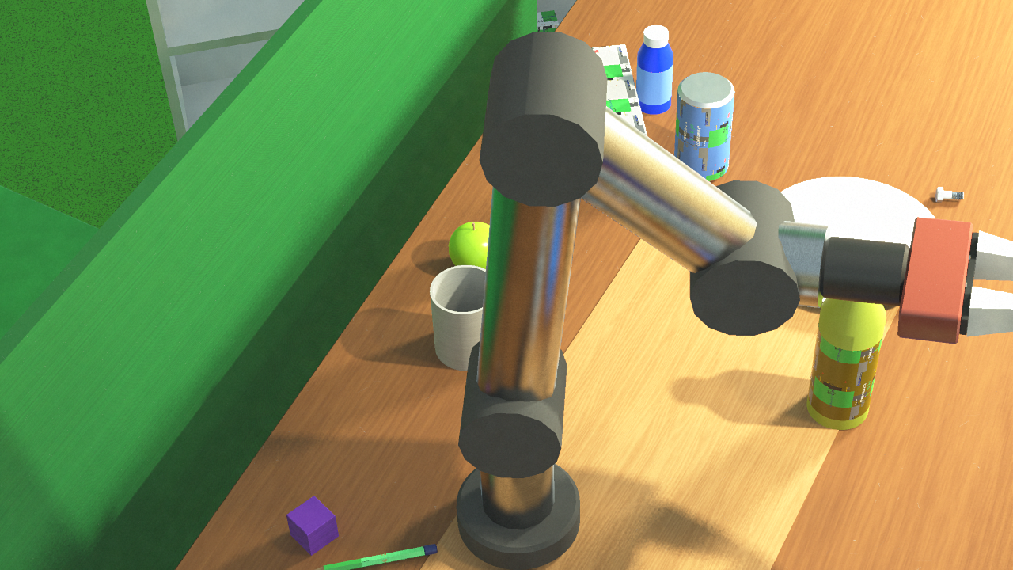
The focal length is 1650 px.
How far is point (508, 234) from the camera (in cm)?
131.7
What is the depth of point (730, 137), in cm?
195.6
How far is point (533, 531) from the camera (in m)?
1.58
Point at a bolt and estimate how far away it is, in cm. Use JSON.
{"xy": [947, 195], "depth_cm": 193.8}
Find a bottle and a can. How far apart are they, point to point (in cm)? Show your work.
Bottle: pixel (654, 71), depth ≈ 203.0 cm
Can: pixel (704, 123), depth ≈ 191.4 cm
Difference across the image ≈ 8.9 cm
Depth difference = 203.0 - 191.4 = 11.6 cm
Total distance = sqrt(difference across the image^2 + depth difference^2) = sqrt(8.9^2 + 11.6^2) = 14.6 cm
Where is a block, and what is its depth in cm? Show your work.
Location: (313, 525)
Edge pixels: (298, 505), (326, 544)
Span in the image = sqrt((326 - 298)^2 + (544 - 505)^2) = 48 px
True span ≈ 4.7 cm
Depth = focal length * true span / span in the image = 1650 * 4.7 / 48 = 161.6 cm
